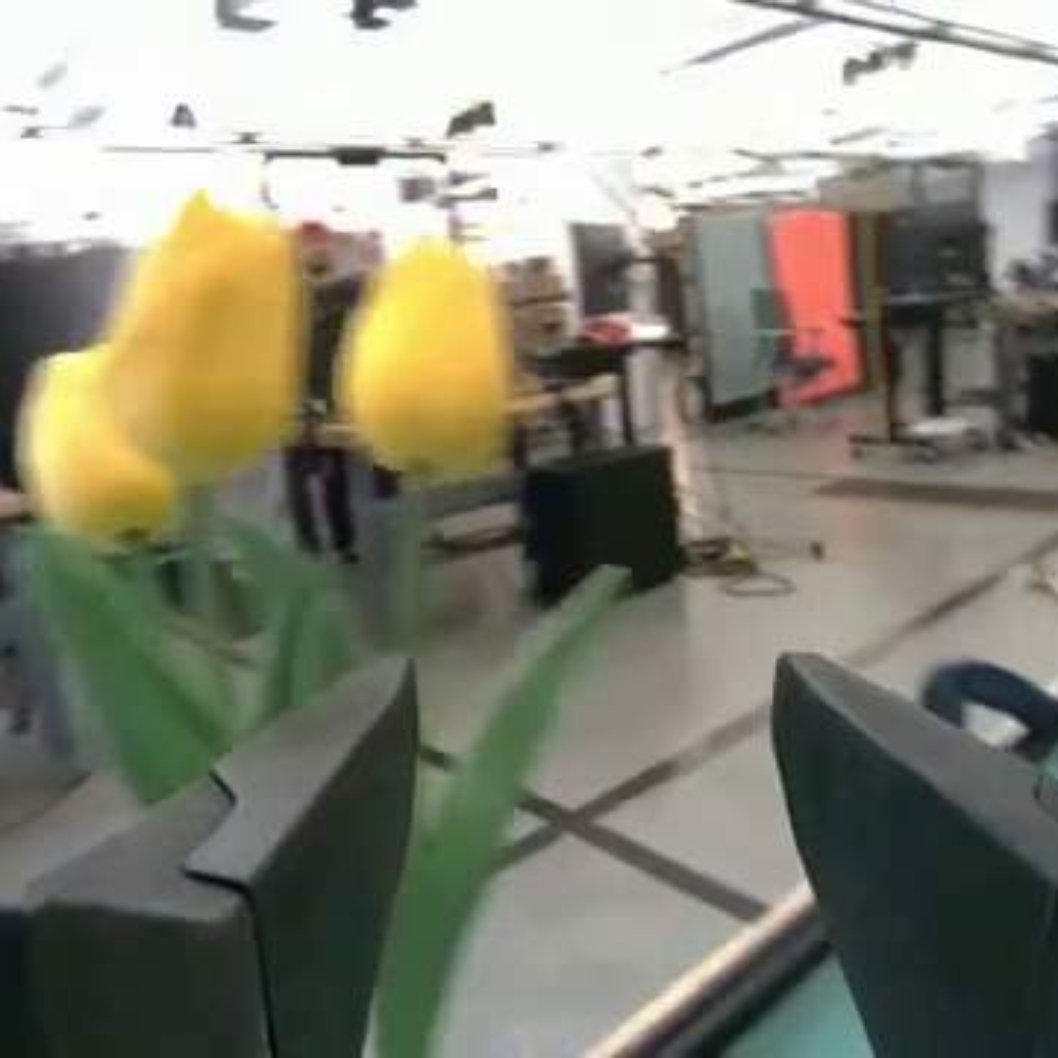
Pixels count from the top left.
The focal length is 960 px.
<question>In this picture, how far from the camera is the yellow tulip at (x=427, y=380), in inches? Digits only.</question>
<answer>7.1</answer>
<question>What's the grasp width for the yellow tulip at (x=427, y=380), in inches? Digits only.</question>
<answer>1.3</answer>
